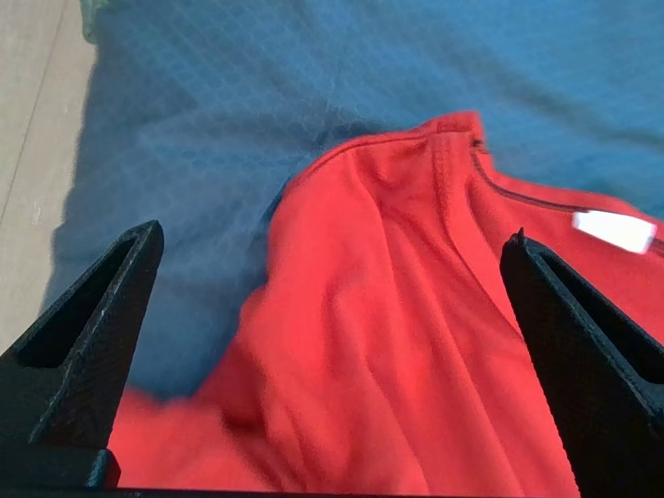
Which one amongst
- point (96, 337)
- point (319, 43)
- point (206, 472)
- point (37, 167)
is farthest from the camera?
point (37, 167)

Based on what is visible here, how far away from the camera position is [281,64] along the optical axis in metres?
0.20

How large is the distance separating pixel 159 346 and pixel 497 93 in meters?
0.19

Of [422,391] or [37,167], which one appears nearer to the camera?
[422,391]

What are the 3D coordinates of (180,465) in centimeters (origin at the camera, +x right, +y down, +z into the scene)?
(-5.5, 7.8, 15.5)

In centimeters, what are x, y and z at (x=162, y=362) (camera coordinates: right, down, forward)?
(-7.0, 4.7, 17.8)

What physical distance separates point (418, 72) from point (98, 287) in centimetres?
17.4

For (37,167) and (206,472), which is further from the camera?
(37,167)

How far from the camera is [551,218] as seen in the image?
210mm

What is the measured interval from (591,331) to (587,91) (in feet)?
0.65

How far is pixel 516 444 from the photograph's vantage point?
7.71 inches

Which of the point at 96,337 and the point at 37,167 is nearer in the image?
the point at 96,337

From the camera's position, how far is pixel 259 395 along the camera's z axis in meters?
0.17

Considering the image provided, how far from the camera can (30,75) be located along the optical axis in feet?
2.52

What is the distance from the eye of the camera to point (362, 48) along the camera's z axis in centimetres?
20.3

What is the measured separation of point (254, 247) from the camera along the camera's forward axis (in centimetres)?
18.4

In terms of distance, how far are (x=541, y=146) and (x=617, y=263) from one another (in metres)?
0.07

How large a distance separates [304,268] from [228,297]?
0.04 m

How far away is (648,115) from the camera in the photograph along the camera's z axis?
245 mm

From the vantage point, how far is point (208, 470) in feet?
0.51

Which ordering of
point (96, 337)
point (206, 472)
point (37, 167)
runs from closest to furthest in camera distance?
point (96, 337)
point (206, 472)
point (37, 167)

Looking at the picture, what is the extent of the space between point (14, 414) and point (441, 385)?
163 millimetres

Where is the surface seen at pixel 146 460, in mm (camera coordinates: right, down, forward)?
(-67, 77, 155)
